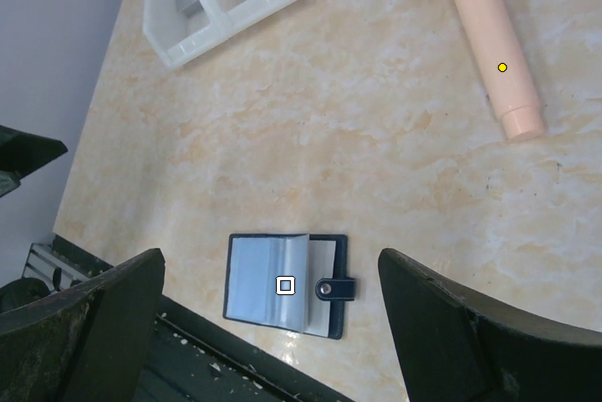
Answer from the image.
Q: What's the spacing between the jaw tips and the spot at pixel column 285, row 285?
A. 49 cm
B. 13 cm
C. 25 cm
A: C.
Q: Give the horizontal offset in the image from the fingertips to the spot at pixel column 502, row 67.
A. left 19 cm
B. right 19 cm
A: B.
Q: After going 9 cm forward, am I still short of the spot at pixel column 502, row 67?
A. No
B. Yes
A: B.
